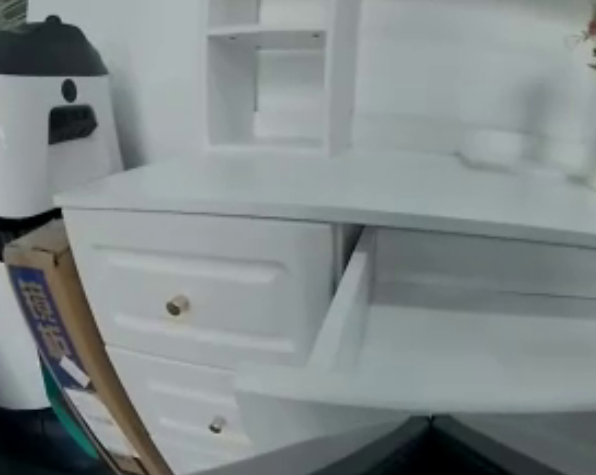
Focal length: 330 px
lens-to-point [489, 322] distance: 12.6 in
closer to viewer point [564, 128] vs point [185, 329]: point [185, 329]
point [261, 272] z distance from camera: 14.9 in
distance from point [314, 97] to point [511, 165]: 21.0 in
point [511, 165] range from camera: 23.2 in
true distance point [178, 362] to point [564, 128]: 39.4 in
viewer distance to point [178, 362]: 19.0 in
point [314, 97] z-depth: 34.3 in
